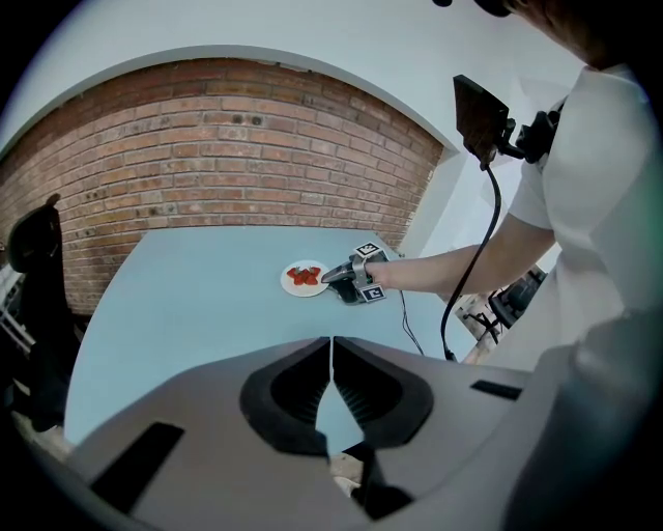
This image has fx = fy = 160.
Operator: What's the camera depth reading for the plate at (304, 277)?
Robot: It's 17.9 inches away.
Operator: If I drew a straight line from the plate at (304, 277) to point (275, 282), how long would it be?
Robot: Straight line: 3.4 inches.
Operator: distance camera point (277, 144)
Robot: Point (277, 144) sits about 19.0 inches away.
